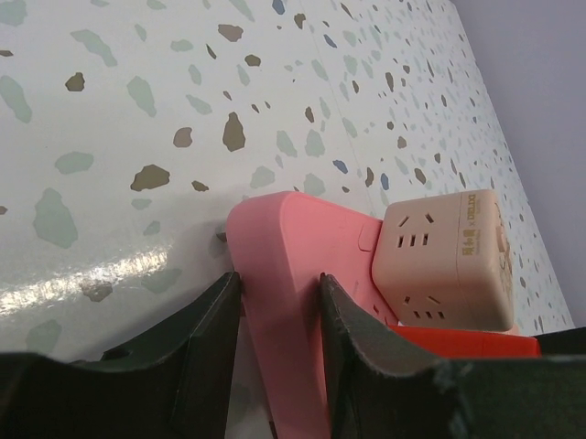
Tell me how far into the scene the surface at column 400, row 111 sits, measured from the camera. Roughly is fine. 36 centimeters from the camera.
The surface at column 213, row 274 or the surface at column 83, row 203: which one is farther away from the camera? I'd go with the surface at column 213, row 274.
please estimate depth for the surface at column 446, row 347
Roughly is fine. The camera is 14 centimeters from the surface at column 446, row 347.
